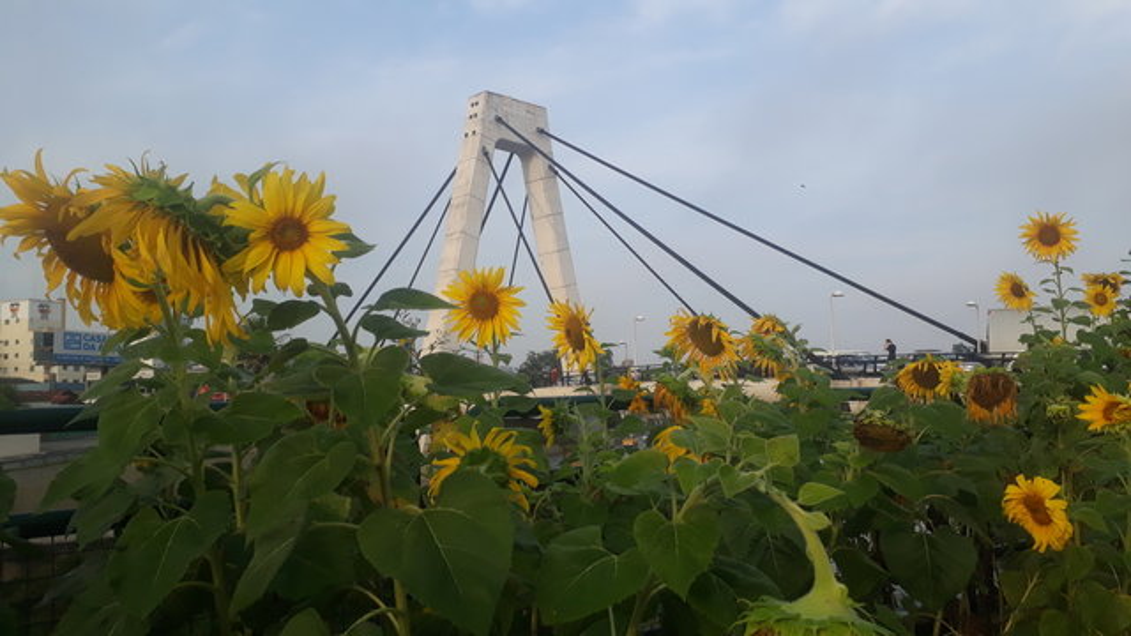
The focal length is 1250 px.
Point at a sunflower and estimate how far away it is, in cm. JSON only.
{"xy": [165, 242], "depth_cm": 129.6}
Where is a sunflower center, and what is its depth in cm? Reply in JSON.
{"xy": [82, 255], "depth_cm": 141.9}
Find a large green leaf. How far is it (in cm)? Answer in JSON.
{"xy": [163, 550], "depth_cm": 141.5}
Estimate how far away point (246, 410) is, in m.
1.421
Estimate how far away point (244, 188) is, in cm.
133.0
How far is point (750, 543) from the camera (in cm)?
170.7
